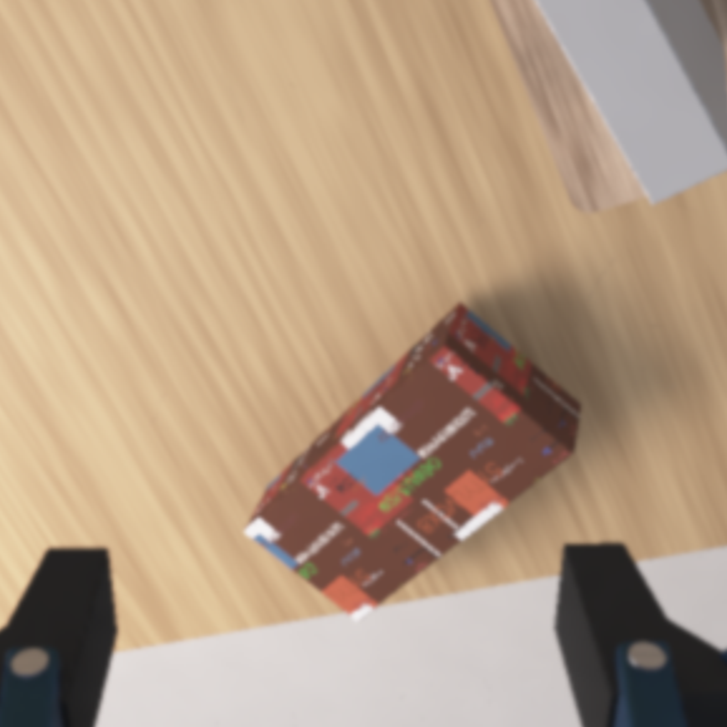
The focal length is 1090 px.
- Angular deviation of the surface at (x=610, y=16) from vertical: 90 degrees
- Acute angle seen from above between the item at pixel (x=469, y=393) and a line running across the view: 52 degrees
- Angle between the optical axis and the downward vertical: 35 degrees
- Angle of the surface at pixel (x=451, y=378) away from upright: 90 degrees
